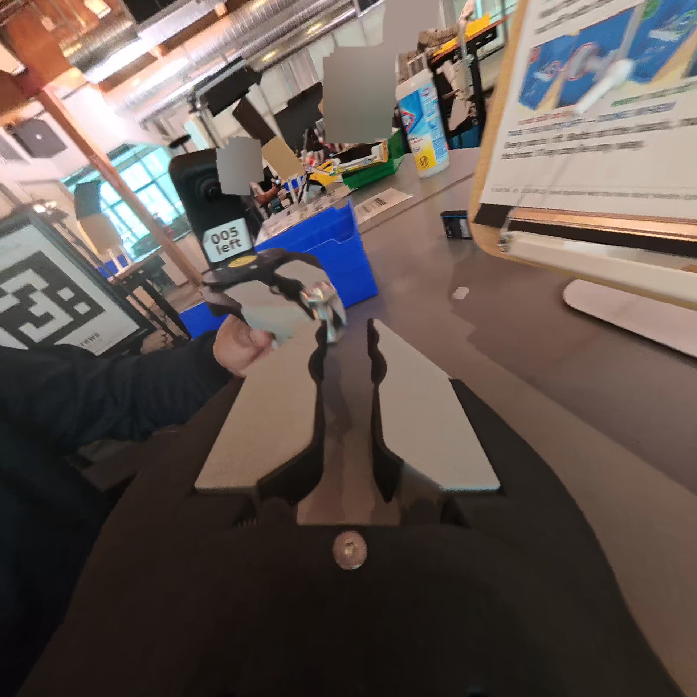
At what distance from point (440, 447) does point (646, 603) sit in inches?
5.47

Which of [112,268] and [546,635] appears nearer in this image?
[546,635]

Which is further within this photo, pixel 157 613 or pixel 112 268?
pixel 112 268

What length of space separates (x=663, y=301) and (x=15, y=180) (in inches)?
260.25

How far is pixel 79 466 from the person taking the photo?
477 millimetres

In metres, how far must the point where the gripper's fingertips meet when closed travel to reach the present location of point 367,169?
1.114

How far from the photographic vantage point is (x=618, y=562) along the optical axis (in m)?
0.133

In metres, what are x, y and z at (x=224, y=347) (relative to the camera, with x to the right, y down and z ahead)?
(-0.119, -0.001, 0.280)

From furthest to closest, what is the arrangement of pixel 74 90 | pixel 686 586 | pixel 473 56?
pixel 74 90 > pixel 473 56 > pixel 686 586

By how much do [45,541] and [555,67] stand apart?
0.578 metres

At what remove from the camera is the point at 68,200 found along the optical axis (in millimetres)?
4930

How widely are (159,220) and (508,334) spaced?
233.44 inches

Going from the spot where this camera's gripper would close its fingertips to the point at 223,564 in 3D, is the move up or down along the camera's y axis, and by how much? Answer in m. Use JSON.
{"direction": "down", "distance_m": 0.049}

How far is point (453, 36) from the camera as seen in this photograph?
3462 millimetres

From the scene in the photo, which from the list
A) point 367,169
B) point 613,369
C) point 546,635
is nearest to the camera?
point 546,635

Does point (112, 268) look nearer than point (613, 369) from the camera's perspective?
No

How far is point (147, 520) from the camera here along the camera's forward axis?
0.057 m

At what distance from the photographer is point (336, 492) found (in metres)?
0.221

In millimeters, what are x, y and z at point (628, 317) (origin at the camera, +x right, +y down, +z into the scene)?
(210, -23, 219)

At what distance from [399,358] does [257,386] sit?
0.161 ft

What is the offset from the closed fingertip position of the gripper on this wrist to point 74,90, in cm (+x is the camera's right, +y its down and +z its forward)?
(-389.0, -365.9, 400.6)

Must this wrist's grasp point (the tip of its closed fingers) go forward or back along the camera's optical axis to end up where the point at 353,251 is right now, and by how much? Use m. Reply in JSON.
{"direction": "forward", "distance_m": 0.223}

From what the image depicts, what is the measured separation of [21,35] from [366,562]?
19.817 feet

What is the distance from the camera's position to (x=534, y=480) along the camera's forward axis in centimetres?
6.5

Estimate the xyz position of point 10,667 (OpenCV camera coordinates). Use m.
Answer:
(-0.263, 0.249, 0.228)

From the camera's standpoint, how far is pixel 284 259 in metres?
0.245

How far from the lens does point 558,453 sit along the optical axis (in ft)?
0.578
